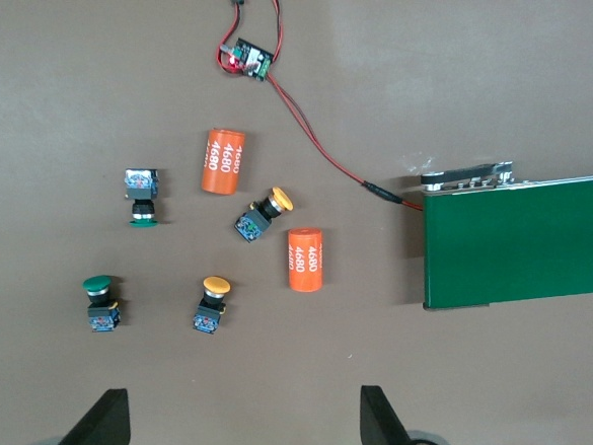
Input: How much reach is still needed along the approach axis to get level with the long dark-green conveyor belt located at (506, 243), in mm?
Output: 324 millimeters
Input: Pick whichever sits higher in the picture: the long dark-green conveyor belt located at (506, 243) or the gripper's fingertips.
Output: the long dark-green conveyor belt located at (506, 243)
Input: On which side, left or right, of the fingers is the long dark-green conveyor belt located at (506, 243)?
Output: right
